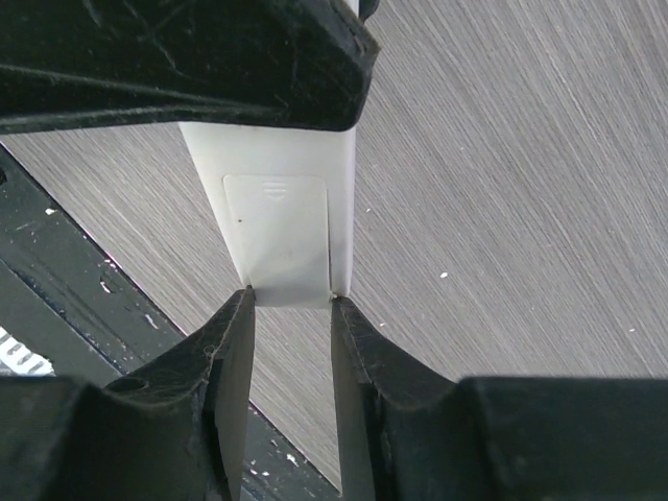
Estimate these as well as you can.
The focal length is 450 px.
Could you estimate how far the point at 164,117 is from the camera? Use a full sentence.
Answer: The image puts the point at 164,117 at a depth of 7.0 cm.
I want to know how far the point at 233,367 is from the camera. Use a full sentence.
Answer: The point at 233,367 lies at roughly 8.9 cm from the camera.
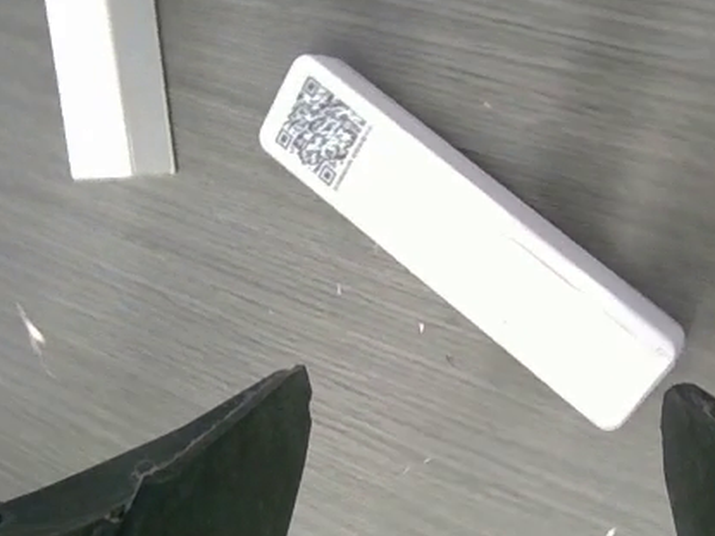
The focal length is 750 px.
Could you estimate how far the point at 266,307 is from the camera? Use a full sentence.
Answer: The image puts the point at 266,307 at a depth of 29.5 cm.
I want to know how far the point at 386,417 is from the camera. Use a full sentence.
Answer: The point at 386,417 lies at roughly 27.4 cm from the camera.
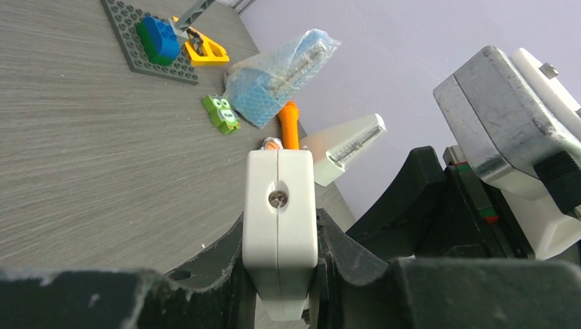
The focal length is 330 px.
Could you estimate how far the point at 168,125 is from the camera? Use a full sentence.
Answer: The image puts the point at 168,125 at a depth of 46.7 cm.
I want to know how far the point at 229,50 is from the camera. Use a full sentence.
Answer: The point at 229,50 lies at roughly 75.2 cm from the camera.
